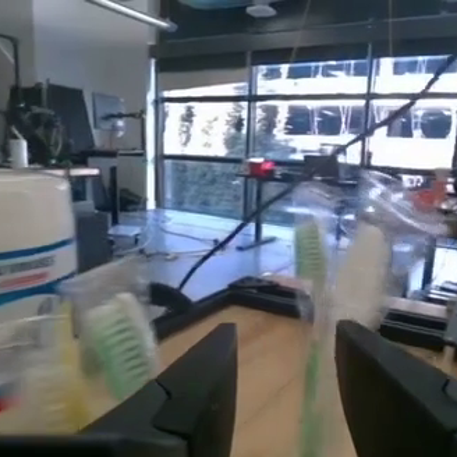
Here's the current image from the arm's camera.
[request] From the wrist camera, does the green brush seen at column 117, row 336 show up left or right of the gripper? Return JSON.
[reply] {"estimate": "left"}
